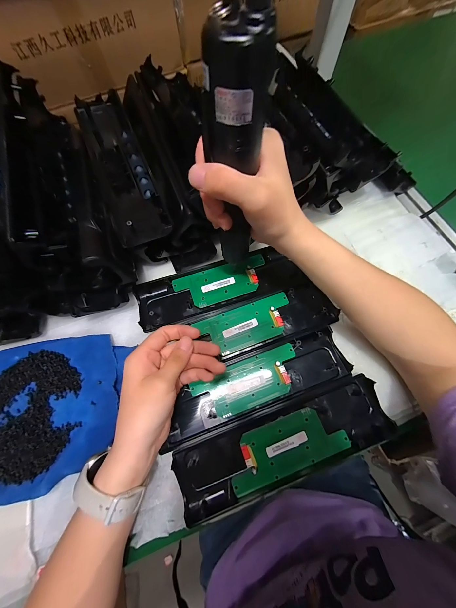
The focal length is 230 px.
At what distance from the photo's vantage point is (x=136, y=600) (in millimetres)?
785

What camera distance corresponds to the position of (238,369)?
11.29 inches

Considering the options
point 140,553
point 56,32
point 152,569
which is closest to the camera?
point 140,553

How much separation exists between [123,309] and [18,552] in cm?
27.1

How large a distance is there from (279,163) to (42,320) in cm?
35.1

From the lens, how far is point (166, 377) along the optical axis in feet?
0.703

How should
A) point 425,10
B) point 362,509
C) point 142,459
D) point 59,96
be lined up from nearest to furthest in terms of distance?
point 142,459, point 362,509, point 59,96, point 425,10

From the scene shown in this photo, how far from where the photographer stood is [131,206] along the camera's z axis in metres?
0.301

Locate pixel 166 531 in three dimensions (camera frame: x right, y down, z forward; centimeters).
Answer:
(-6.6, 24.3, 24.2)

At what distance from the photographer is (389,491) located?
86.7 cm

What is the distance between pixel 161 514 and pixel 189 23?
3.757 ft

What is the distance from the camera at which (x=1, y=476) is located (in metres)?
0.247

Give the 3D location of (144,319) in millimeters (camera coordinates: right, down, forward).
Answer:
(-114, 21, 309)

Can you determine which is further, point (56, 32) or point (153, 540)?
point (56, 32)

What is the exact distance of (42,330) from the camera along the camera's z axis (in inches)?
12.30

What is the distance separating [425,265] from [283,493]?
1.370ft

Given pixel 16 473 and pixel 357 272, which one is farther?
pixel 16 473

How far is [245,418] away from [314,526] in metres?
0.204

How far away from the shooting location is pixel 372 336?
24.2cm

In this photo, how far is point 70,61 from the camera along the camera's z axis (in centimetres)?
61.3

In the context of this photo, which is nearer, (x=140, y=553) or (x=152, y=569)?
(x=140, y=553)

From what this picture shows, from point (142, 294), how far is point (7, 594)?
33.7cm

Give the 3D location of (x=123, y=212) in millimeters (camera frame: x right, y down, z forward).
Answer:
(-136, -119, 296)
